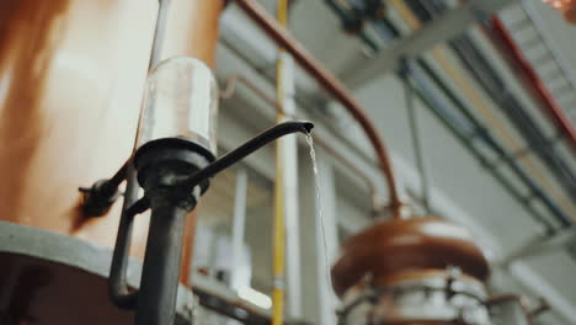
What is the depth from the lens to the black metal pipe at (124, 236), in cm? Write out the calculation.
Opposite edges: (128, 165), (126, 309)
Real size parallel to the image plane ~ 12.5 cm
Size in the image = sqrt((128 - 126)**2 + (309 - 165)**2) = 144 px
Focal length ~ 570 px
Depth = focal length * real size / size in the image = 570 * 12.5 / 144 = 49.5 cm
